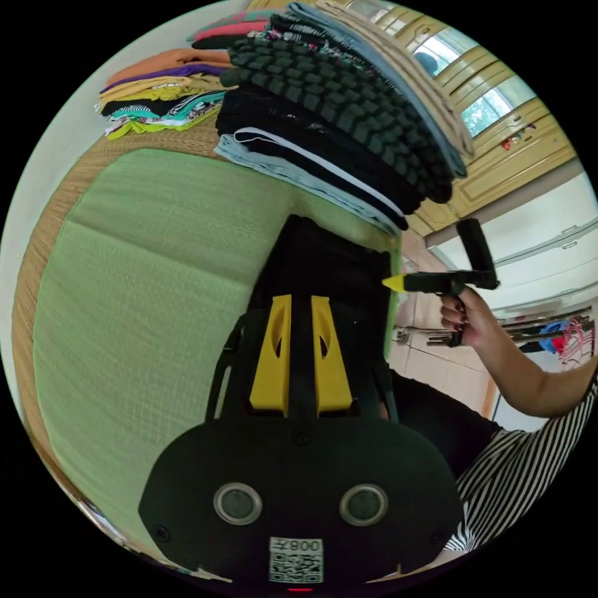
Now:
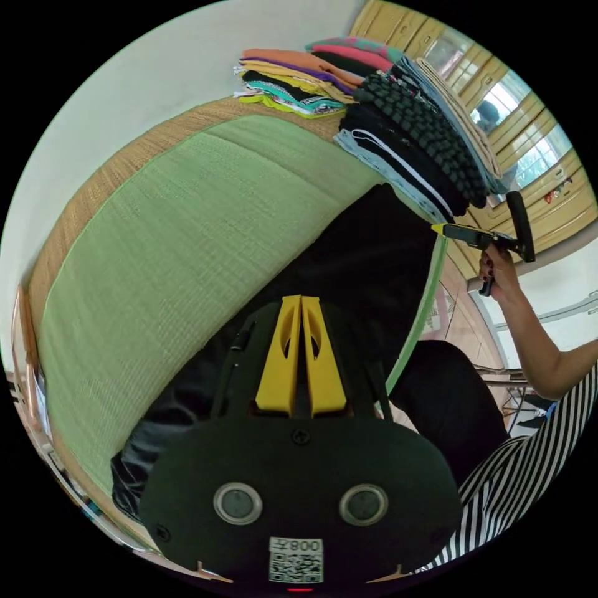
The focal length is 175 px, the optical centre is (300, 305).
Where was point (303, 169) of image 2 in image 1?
[171, 237]
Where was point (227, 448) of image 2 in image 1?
on the gripper
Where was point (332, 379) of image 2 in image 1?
moved
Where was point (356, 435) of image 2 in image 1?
on the gripper
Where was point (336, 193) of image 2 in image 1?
[221, 260]
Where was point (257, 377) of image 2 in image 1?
on the gripper
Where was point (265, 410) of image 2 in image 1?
on the gripper
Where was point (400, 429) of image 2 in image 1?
on the gripper
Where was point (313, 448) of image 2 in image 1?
on the gripper
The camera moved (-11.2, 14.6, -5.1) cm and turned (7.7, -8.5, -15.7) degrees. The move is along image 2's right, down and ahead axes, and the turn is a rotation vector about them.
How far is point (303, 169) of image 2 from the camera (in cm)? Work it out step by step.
Same point in image 1: (171, 237)
Lens distortion: too large to triangulate
Estimated depth ≈ 25.8 cm
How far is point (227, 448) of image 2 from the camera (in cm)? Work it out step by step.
Same point in image 1: it moves with the camera, so can't triangulate
Estimated depth ≈ 4.2 cm
